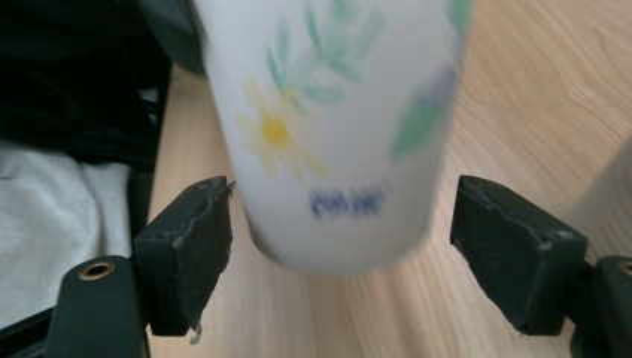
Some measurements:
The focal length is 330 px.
- How far off is point (x=172, y=124) from whoever took this picture?
- Point (x=172, y=124) has a depth from the camera of 30.0cm.
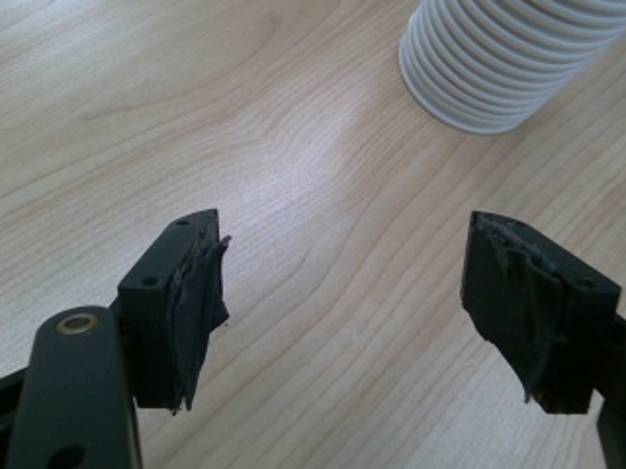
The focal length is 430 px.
- How far off is point (x=378, y=118) from whoever took this picture?
- Point (x=378, y=118) has a depth from the camera of 19.0cm.
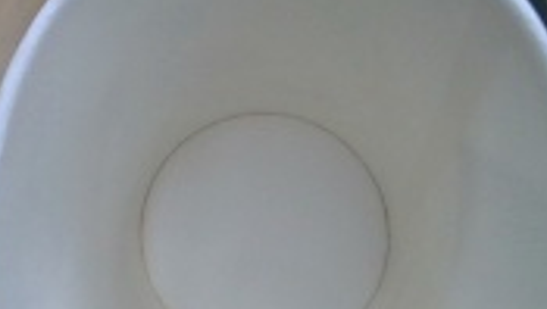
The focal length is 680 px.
- How far off is point (x=264, y=98) from whoever took this picture?
- Point (x=264, y=98) has a depth from the camera of 11.7cm.
